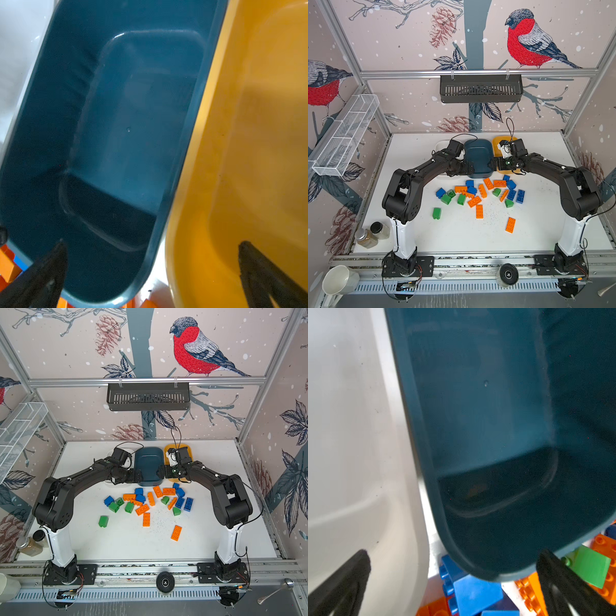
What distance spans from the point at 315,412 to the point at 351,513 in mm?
69

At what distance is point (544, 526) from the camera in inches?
5.30

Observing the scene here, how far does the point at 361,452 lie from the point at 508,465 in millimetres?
129

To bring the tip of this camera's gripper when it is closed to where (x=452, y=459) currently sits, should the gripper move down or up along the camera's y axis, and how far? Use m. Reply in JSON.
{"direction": "up", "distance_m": 0.051}

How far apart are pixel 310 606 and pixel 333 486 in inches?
3.01

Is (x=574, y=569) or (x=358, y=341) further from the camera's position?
(x=574, y=569)

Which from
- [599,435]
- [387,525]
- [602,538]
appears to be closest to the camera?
[387,525]

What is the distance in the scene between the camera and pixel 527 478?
18.2 centimetres

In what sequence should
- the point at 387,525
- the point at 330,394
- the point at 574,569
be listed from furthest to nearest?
the point at 574,569
the point at 387,525
the point at 330,394

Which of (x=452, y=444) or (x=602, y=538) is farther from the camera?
(x=602, y=538)

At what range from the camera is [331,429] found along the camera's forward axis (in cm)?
11.4

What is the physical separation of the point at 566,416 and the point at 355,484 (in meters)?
0.195

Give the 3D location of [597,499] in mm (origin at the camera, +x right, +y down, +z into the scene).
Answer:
(108, 28, 146)

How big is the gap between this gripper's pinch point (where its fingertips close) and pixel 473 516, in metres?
0.061

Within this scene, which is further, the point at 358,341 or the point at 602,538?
the point at 602,538

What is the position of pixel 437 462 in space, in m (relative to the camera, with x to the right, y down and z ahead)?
(-0.020, 0.000, 0.143)

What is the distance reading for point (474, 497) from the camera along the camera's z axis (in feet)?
0.524

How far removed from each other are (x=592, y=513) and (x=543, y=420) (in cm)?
9.2

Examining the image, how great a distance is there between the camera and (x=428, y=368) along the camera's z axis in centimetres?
13.5

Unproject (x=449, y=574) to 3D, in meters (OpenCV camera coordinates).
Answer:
(-0.010, 0.080, 0.134)

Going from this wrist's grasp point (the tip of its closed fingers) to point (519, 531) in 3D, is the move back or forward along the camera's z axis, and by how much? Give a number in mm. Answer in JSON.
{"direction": "forward", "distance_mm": 38}

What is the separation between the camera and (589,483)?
0.159 m

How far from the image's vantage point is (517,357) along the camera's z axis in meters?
0.169

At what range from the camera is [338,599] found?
0.227 feet

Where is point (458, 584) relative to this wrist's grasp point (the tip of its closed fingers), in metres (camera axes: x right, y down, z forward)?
(0.003, 0.035, 0.033)

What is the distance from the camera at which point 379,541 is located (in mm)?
132

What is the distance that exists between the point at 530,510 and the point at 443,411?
11.0cm
